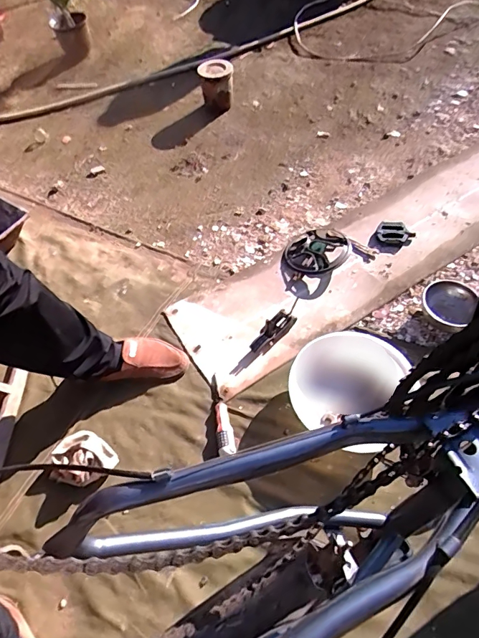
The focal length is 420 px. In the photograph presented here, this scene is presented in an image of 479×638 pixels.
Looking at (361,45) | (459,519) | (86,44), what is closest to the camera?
(459,519)

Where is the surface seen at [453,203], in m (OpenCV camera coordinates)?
(0.563, -0.303, 1.111)

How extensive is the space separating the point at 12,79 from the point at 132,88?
22.63 inches

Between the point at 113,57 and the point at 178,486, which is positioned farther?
the point at 113,57

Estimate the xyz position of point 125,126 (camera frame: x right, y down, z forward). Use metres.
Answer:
(-0.428, -0.720, 1.579)

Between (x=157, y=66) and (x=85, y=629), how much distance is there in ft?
6.56

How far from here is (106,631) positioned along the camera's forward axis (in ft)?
2.31

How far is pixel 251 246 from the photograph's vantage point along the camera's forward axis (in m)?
1.18

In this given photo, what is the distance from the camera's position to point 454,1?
142.1 cm

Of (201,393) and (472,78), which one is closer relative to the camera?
(201,393)

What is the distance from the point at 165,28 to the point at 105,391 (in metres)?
1.90

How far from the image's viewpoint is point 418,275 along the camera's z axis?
1.01m

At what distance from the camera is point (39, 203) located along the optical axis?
4.530ft

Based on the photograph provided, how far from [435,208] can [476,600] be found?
87.5 centimetres

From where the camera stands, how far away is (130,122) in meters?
1.59

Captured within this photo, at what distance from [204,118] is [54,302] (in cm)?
109.6

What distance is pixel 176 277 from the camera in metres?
1.14

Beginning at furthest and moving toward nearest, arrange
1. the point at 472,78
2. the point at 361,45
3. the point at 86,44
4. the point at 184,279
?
the point at 86,44 > the point at 361,45 > the point at 472,78 > the point at 184,279

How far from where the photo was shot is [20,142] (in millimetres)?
1610

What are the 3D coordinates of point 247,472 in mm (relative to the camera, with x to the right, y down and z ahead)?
(6, 113, 311)

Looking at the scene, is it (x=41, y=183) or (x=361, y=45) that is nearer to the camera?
(x=41, y=183)

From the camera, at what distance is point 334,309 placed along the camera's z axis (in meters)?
1.02

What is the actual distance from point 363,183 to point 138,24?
1664 millimetres
